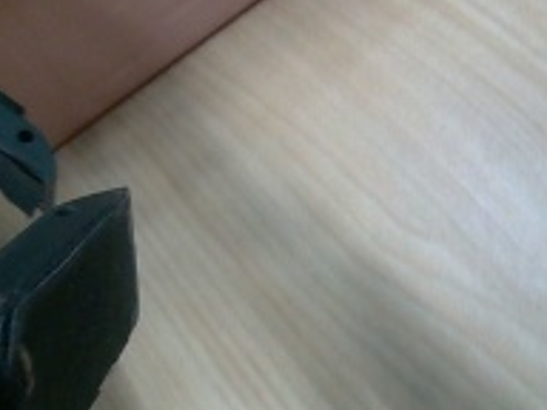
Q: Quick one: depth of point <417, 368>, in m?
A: ~0.174 m
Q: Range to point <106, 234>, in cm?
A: ~8.5 cm
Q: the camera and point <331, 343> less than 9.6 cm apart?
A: no
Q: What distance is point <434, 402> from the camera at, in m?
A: ~0.168 m
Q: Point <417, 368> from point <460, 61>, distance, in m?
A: ~0.117 m
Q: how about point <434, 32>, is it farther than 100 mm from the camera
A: yes
